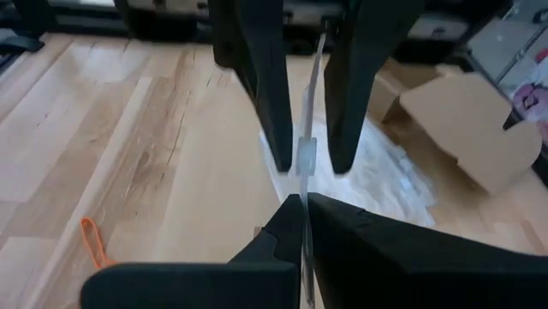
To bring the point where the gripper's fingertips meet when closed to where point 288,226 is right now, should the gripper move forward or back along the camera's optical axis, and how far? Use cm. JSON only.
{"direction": "back", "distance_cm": 3.4}

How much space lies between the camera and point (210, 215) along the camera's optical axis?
280 mm

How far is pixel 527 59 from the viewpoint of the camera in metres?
1.267

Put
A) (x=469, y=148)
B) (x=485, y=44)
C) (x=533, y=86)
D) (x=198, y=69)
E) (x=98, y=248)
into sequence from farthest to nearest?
(x=485, y=44) → (x=533, y=86) → (x=198, y=69) → (x=469, y=148) → (x=98, y=248)

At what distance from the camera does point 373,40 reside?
11.4 cm

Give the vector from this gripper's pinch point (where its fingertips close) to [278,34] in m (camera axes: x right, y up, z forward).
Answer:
(-0.009, 0.067, 0.001)

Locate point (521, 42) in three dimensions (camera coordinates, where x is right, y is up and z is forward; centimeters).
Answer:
(204.9, 94.5, 229.0)

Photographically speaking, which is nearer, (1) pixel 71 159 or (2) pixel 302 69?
(1) pixel 71 159

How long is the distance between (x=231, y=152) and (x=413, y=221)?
0.712 ft

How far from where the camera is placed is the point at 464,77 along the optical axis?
0.385 m

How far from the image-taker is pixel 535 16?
257.4 cm

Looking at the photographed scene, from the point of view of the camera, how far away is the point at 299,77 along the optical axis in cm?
44.0

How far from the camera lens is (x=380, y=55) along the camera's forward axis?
0.115 m

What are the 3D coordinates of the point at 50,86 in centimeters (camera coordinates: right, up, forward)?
(-30.8, 9.5, 37.4)

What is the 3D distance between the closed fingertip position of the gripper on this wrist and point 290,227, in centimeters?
3.6

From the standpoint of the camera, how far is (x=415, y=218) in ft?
0.978

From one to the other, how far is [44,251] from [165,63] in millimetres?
298

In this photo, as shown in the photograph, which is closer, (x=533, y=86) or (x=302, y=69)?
(x=302, y=69)

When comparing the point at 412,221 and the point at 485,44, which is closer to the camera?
the point at 412,221

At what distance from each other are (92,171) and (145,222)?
0.301 ft

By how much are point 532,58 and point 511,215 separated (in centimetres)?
137.7

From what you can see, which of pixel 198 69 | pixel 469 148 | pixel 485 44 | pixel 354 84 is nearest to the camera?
pixel 354 84

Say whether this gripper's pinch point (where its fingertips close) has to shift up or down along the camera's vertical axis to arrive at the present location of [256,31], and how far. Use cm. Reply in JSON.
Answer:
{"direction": "up", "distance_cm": 6.7}

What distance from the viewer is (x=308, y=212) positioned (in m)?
0.091

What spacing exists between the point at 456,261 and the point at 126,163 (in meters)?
0.330

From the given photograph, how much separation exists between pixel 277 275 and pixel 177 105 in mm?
375

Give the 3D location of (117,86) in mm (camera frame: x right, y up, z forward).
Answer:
(-223, 98, 388)
